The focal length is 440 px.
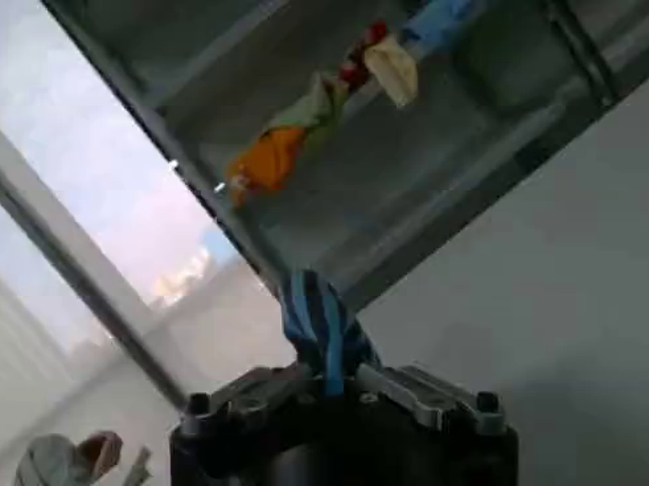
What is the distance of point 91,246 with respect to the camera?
1.679 meters

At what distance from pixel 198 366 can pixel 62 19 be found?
1283mm

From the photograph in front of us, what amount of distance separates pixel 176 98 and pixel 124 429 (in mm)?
1383

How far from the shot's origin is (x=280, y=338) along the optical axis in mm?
1746

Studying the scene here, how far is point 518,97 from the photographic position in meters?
1.476

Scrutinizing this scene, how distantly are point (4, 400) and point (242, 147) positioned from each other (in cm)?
143.6

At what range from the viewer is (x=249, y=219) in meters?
1.500

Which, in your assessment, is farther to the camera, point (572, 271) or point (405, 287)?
point (405, 287)

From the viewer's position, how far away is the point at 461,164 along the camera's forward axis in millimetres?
1362

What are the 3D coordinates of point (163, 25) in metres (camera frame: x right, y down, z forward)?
(-0.550, -0.740, 1.459)

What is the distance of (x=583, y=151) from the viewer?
1.933 ft

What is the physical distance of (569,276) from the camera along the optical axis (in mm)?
371

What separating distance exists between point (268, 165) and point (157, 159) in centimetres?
74.6

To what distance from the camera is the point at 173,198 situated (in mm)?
1670

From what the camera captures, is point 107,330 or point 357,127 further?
point 107,330

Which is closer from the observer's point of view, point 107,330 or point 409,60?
point 409,60

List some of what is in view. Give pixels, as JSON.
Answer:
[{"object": "striped fabric", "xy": [325, 340]}]

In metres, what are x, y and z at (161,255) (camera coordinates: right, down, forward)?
(-0.645, 0.050, 1.694)
